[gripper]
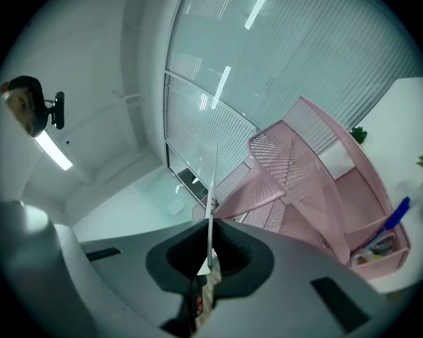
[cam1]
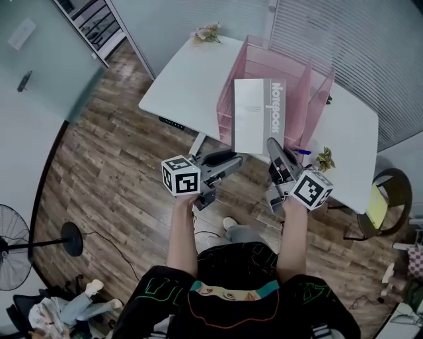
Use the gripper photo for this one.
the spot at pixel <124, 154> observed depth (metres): 2.3
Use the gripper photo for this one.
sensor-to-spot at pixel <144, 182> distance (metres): 2.1
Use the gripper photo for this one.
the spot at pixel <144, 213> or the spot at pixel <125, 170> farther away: spot at pixel <125, 170>
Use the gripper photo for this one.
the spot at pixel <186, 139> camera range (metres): 1.3
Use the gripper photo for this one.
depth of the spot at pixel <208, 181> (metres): 1.4
